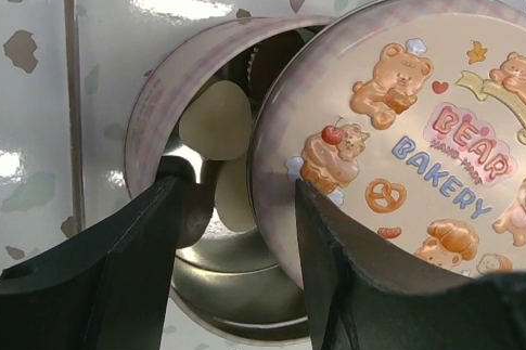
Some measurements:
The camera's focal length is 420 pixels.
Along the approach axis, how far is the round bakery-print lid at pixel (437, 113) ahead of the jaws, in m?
0.019 m.

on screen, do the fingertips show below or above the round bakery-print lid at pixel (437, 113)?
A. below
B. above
A. below

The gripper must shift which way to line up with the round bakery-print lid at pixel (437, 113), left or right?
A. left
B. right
B. right

